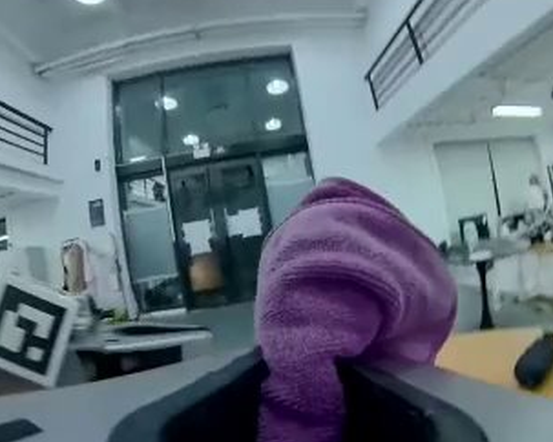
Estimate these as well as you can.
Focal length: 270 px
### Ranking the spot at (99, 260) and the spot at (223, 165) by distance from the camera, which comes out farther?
the spot at (223, 165)

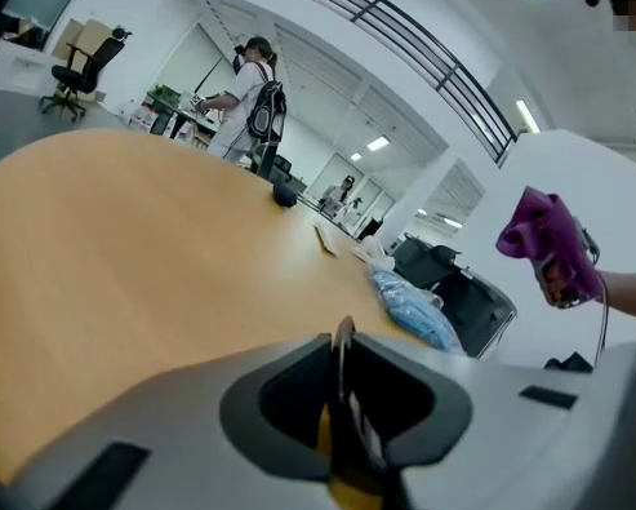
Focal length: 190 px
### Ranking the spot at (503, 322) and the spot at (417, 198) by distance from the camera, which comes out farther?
the spot at (417, 198)

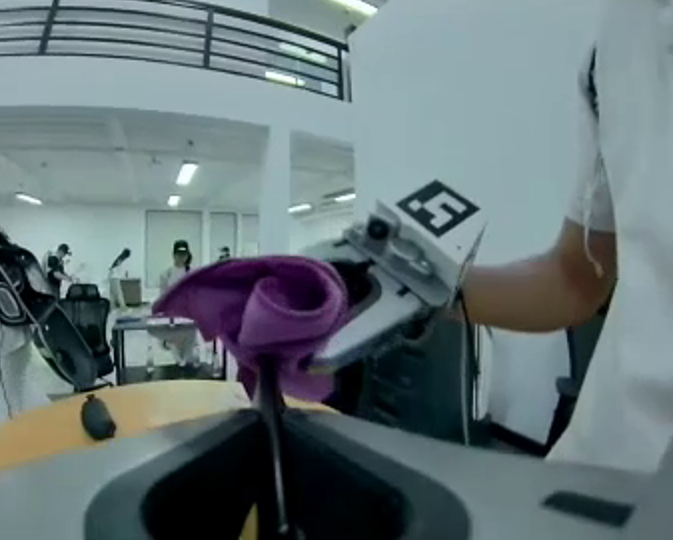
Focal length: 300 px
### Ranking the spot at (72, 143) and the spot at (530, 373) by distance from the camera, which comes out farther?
the spot at (72, 143)

